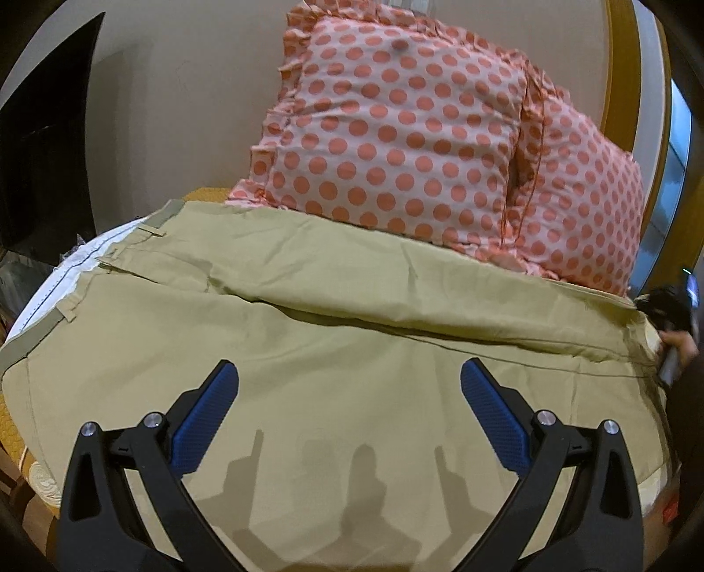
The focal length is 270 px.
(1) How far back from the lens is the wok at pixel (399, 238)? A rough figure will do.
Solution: wok not visible
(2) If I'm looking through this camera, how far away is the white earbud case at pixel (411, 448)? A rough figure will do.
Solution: not in view
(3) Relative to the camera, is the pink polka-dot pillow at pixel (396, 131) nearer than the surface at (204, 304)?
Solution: no
